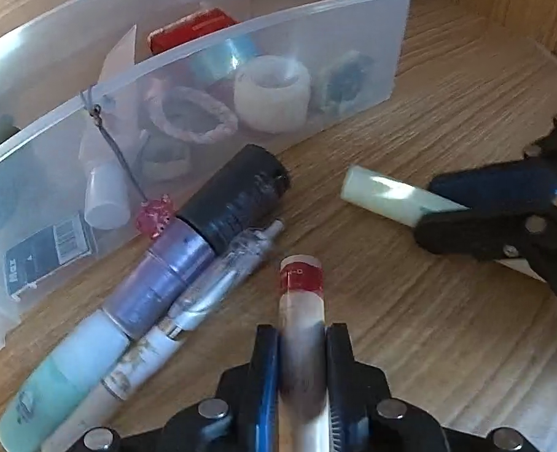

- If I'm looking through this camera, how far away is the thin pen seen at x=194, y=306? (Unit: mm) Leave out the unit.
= 126
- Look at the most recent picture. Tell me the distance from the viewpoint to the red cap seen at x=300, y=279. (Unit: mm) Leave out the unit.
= 126
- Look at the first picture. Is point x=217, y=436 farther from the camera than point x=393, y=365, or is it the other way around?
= point x=393, y=365
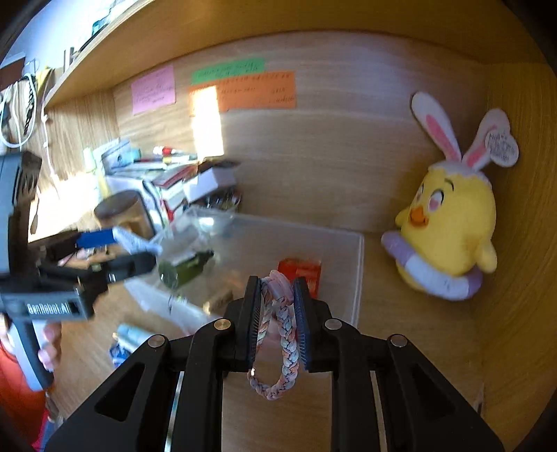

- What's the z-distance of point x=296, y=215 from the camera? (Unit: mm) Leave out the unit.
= 403
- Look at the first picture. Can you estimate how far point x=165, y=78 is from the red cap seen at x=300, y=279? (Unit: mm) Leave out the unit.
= 82
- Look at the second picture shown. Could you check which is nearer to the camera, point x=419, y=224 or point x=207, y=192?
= point x=419, y=224
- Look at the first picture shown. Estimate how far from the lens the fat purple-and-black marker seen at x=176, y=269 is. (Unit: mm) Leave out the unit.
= 127
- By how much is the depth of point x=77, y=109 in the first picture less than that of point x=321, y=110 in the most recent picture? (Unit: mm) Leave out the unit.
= 186
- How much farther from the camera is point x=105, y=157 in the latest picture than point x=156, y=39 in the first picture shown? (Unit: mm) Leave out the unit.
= 118
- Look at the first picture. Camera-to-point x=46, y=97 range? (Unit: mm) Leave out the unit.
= 219
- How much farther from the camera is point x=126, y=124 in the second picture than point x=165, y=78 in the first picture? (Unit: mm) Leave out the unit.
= 284
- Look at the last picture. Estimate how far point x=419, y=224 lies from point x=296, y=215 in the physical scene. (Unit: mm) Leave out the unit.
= 228
